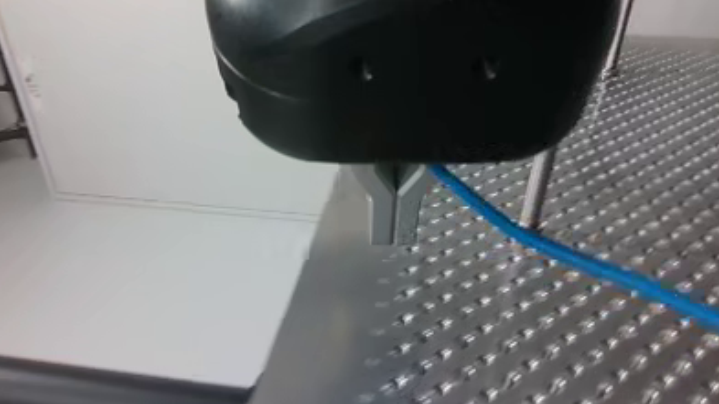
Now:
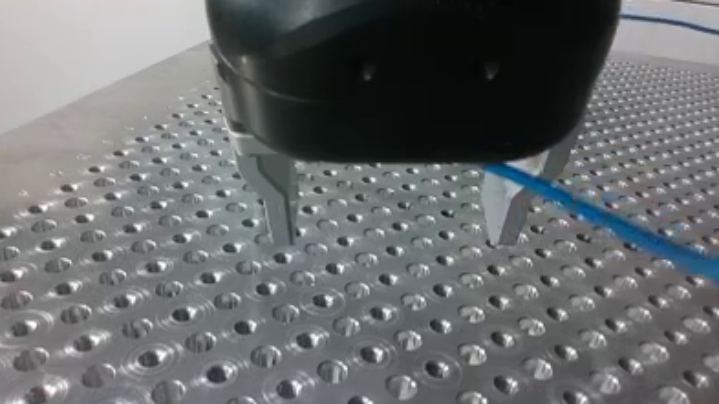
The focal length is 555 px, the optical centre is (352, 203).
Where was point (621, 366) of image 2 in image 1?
out of view
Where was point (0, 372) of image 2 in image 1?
out of view
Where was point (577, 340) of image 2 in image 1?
out of view
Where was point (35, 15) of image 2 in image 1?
[102, 37]
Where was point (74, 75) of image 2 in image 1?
[144, 90]
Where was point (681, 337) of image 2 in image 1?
out of view
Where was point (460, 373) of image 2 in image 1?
out of view
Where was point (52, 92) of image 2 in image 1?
[124, 108]
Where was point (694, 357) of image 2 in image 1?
out of view
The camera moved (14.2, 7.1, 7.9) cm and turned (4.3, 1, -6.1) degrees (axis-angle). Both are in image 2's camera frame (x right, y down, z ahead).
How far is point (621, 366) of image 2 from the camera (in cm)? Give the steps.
Same point in image 1: out of view, so can't triangulate
Depth by eye: about 17.6 cm
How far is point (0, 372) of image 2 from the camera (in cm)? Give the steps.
Same point in image 1: out of view, so can't triangulate
Depth by eye: about 14.8 cm
